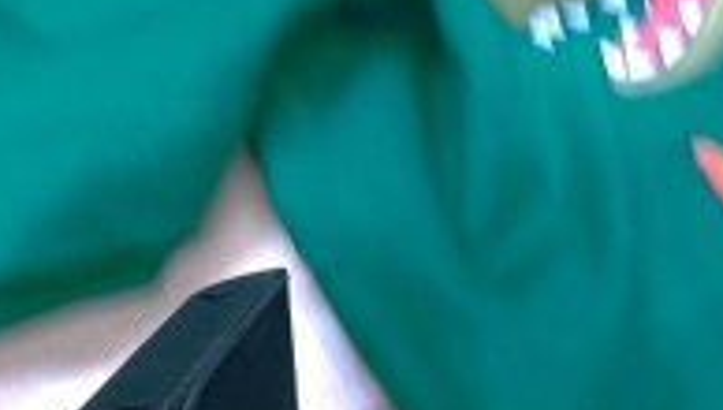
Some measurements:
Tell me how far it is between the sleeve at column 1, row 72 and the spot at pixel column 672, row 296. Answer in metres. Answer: 0.116 m
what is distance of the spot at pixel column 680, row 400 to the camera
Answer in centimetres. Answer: 11.2 cm
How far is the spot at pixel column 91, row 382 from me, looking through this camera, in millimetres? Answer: 127 mm
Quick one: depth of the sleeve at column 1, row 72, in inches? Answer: 5.8 in
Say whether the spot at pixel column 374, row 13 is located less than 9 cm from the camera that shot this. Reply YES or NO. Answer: NO
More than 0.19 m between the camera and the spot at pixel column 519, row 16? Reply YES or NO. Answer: NO
